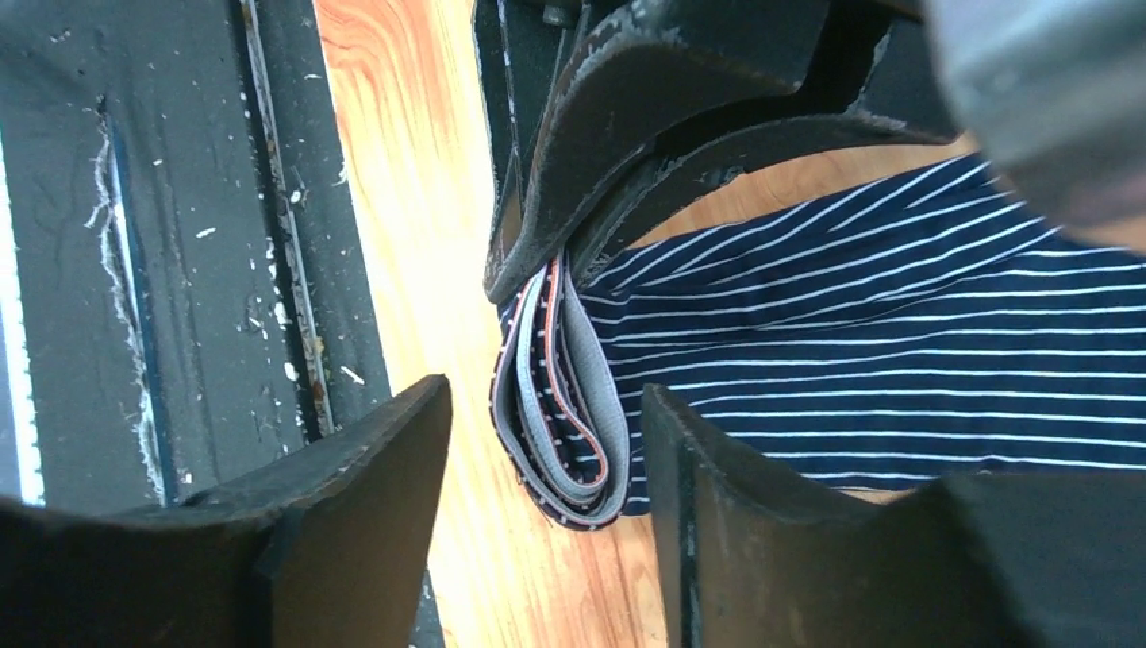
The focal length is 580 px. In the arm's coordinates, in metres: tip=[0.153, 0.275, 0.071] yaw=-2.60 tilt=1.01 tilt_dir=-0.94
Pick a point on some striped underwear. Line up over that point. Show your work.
Striped underwear: pixel (889, 331)
Going straight down, the gripper lands at: (544, 390)
Gap right in the image ≈ 0.106 m
Gap up in the image ≈ 0.019 m
Image right, in the arm's axes = (cos(yaw), sin(yaw)) = (cos(-2.60), sin(-2.60)) = (-0.857, -0.516)
Image up, in the arm's axes = (-sin(yaw), cos(yaw)) = (0.516, -0.857)
Move = gap right × image right + gap up × image up = 0.106 × (-0.857, -0.516) + 0.019 × (0.516, -0.857) = (-0.081, -0.071) m
Goal = tip + move = (0.153, 0.275) + (-0.081, -0.071) = (0.072, 0.204) m
Length of the move = √((-0.081)² + (-0.071)²) = 0.108 m
Lined up to begin with (within 0.02 m)? 0.108 ≥ 0.02, so no
